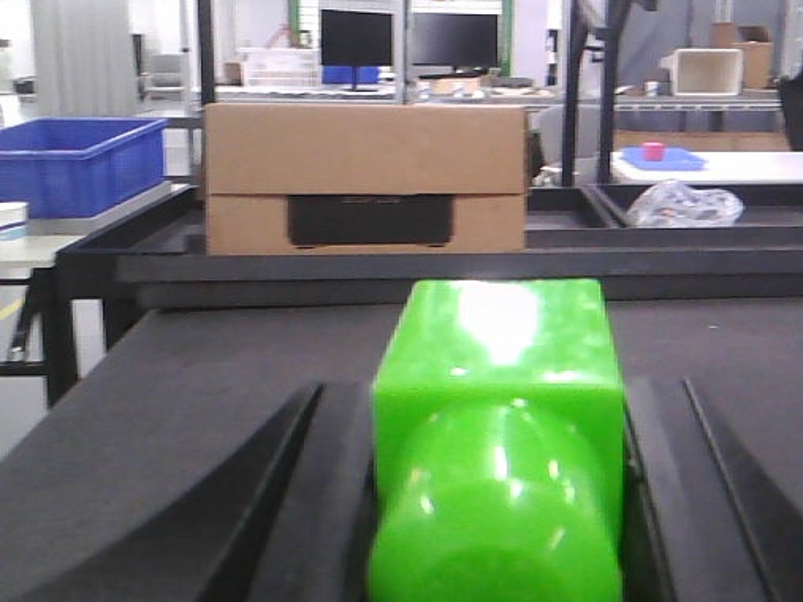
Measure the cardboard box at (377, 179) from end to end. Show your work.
Real size ≈ 42.8 cm
Edge pixels: (208, 179), (526, 179)
Size in the image = 526 - 208 = 318 px
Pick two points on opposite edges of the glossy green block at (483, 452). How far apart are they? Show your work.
Real size ≈ 3.0 cm
Edge pixels: (376, 452), (623, 452)
Size in the image = 623 - 376 = 247 px
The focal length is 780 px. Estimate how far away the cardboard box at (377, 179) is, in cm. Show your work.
Depth = focal length * real size / size in the image = 780 * 42.8 / 318 = 105.0 cm
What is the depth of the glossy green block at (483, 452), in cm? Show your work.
Depth = focal length * real size / size in the image = 780 * 3.0 / 247 = 9.5 cm
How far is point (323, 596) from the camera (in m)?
0.08
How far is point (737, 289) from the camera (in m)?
1.14
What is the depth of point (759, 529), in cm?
8.0
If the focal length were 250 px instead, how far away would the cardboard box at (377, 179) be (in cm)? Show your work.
Depth = focal length * real size / size in the image = 250 * 42.8 / 318 = 33.6 cm
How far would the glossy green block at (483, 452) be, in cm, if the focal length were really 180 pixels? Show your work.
Depth = focal length * real size / size in the image = 180 * 3.0 / 247 = 2.2 cm
